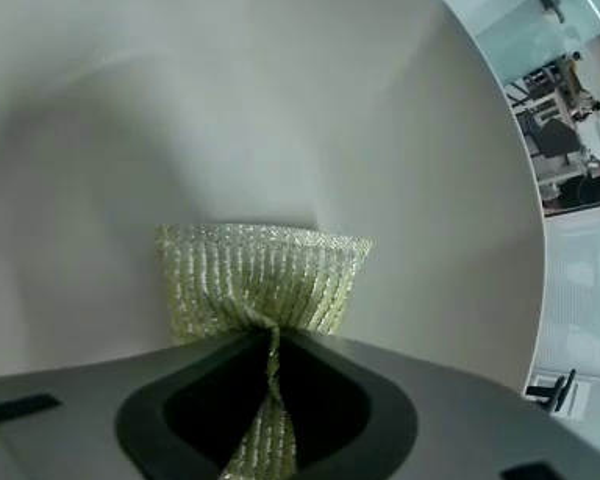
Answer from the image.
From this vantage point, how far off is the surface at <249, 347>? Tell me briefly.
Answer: It's roughly 95 millimetres from the lens.
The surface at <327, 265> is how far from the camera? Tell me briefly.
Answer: Estimated at 117 millimetres.
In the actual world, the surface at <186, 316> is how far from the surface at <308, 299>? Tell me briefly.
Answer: 63 millimetres
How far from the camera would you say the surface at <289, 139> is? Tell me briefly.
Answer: 113 millimetres or so.
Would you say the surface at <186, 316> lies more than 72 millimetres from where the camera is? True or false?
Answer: true
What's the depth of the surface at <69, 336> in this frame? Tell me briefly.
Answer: Its depth is about 93 millimetres.
